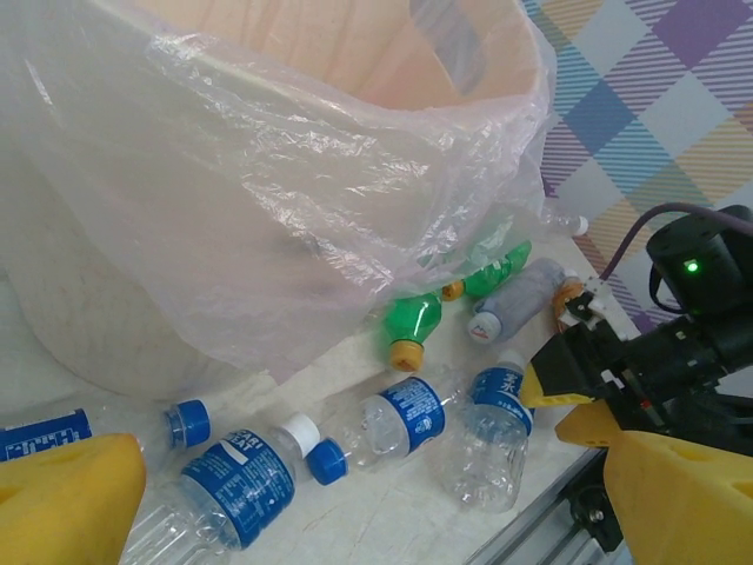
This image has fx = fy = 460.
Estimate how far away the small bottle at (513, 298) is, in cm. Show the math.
Actual size ≈ 5.0 cm
Endpoints: (503, 285), (529, 320)
Size in pixels = sqrt((529 - 503)^2 + (320 - 285)^2) = 44 px
Distance from the camera = focal length * actual size / size in pixels = 460 * 5.0 / 44 = 52.3 cm
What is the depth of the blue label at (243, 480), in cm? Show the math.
Actual size ≈ 5.9 cm
Endpoints: (215, 445), (274, 519)
Size in pixels = sqrt((274 - 215)^2 + (519 - 445)^2) = 95 px
Distance from the camera = focal length * actual size / size in pixels = 460 * 5.9 / 95 = 28.6 cm
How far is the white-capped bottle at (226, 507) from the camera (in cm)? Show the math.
Actual size ≈ 6.1 cm
Endpoints: (193, 460), (252, 542)
Size in pixels = sqrt((252 - 193)^2 + (542 - 460)^2) = 101 px
Distance from the camera = focal length * actual size / size in pixels = 460 * 6.1 / 101 = 27.8 cm
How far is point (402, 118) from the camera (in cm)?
12.4
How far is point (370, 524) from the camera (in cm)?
36.4
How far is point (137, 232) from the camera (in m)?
0.13
